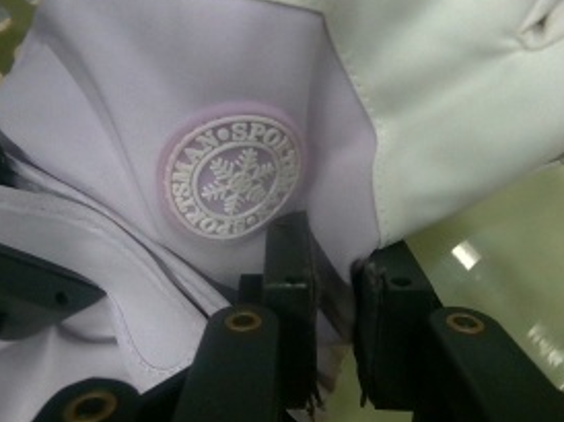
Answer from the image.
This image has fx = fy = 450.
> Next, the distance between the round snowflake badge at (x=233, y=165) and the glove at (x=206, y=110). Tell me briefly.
Roughly 0.4 in.
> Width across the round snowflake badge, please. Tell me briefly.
roughly 1.0 in
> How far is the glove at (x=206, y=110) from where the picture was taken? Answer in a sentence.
It's 2.9 in away.
